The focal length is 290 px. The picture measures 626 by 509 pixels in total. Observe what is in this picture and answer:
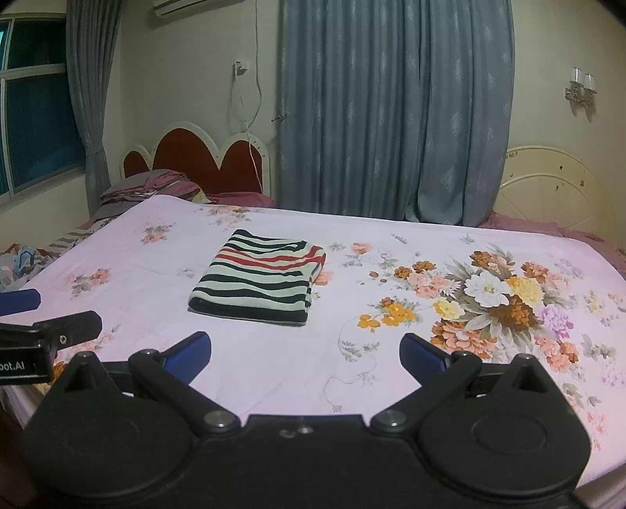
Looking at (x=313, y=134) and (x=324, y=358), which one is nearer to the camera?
(x=324, y=358)

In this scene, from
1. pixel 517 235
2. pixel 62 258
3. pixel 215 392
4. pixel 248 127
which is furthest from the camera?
pixel 248 127

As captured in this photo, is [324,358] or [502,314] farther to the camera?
[502,314]

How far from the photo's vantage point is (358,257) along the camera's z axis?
2.198 ft

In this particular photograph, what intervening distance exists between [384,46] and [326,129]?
0.667 meters

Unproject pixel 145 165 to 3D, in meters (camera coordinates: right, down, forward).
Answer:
(-1.336, -0.840, 2.004)

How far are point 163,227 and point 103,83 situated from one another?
1.921 m

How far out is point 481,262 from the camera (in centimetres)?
64.9

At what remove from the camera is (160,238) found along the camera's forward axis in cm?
74.2

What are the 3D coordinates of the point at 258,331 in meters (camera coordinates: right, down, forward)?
(-0.081, 0.101, 0.452)

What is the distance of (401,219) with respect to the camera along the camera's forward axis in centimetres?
183.0

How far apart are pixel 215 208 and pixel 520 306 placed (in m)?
0.912

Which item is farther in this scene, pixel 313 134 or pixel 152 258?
pixel 313 134

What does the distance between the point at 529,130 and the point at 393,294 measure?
1.798 meters

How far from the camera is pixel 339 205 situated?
1.887 meters

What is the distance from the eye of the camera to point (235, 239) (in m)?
0.654

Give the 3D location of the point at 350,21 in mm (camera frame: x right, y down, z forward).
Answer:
(249, -1487, 1273)

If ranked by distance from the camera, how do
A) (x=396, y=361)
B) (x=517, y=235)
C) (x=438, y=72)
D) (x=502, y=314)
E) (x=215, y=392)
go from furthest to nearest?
(x=438, y=72) > (x=517, y=235) > (x=502, y=314) > (x=396, y=361) > (x=215, y=392)

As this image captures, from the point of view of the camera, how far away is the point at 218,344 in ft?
1.387

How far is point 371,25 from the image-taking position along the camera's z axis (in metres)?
1.267

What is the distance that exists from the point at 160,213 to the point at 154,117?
1.599m

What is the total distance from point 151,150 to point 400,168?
190.6 cm

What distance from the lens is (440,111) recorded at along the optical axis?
1433 millimetres
